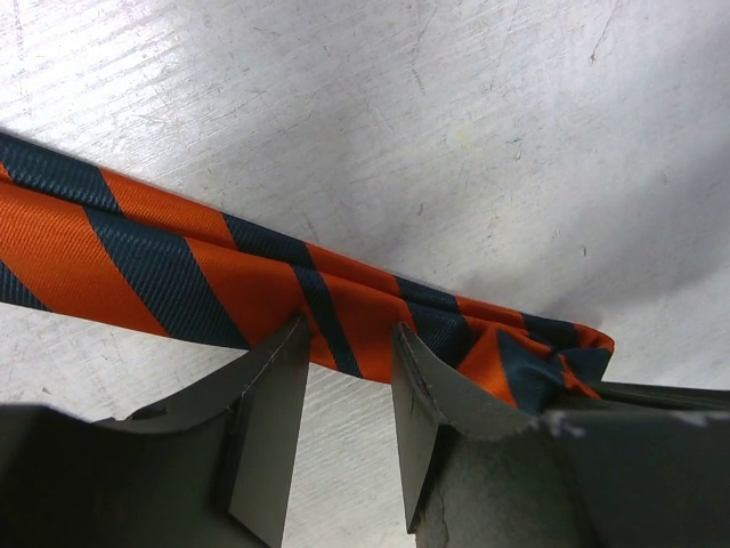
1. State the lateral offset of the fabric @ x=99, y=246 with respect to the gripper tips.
Around 6.5 centimetres to the left.
